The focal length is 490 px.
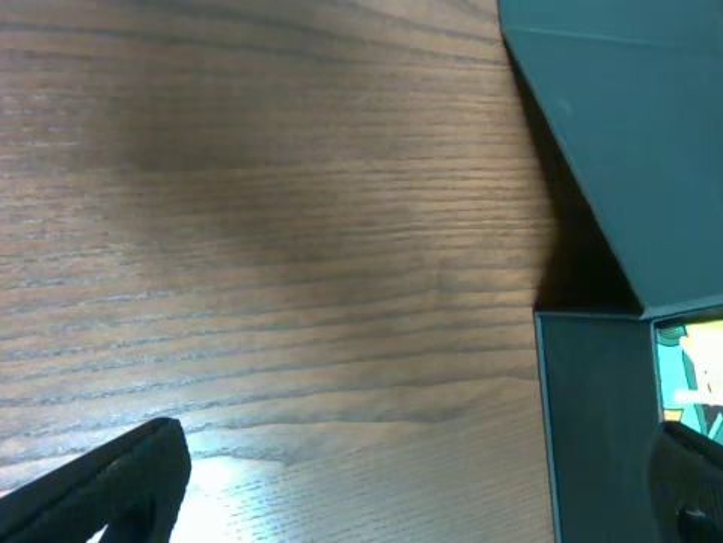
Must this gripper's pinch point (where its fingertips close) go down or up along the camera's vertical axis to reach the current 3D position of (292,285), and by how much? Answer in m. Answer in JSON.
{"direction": "up", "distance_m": 0.027}

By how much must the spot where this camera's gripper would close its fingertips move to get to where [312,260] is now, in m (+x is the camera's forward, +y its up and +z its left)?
(0.146, 0.039, 0.032)

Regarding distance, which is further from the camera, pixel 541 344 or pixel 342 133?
pixel 541 344

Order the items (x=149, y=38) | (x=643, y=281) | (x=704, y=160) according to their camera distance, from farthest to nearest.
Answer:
(x=704, y=160) > (x=149, y=38) > (x=643, y=281)

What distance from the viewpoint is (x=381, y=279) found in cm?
25.1

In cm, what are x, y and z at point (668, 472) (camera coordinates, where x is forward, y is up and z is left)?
(8.2, -3.6, -5.5)

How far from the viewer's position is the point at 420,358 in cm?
25.5

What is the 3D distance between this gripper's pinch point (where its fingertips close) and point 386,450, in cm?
16.4

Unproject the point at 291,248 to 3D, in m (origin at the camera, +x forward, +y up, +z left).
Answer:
(0.238, 0.011, 0.033)

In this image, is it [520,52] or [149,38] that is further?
[520,52]

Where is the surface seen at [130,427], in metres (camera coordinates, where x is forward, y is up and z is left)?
(0.217, -0.066, 0.097)

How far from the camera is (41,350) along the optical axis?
0.688 feet

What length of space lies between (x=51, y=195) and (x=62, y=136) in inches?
0.97

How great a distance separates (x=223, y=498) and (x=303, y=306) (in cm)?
9.2

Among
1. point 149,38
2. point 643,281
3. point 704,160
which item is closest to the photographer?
point 643,281

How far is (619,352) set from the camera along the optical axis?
0.22m

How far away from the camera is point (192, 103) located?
0.749ft

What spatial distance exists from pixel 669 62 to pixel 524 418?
0.804ft

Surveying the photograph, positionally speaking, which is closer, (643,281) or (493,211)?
(643,281)

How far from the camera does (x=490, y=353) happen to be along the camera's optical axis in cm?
26.7

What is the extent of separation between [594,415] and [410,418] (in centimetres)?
9.4

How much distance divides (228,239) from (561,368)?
0.19m

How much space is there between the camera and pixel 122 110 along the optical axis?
221 mm

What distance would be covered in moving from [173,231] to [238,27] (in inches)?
3.93

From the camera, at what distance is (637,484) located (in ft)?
0.71

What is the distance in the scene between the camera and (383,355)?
0.25m

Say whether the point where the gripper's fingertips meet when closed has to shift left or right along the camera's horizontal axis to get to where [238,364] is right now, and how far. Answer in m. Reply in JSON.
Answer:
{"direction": "left", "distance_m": 0.065}
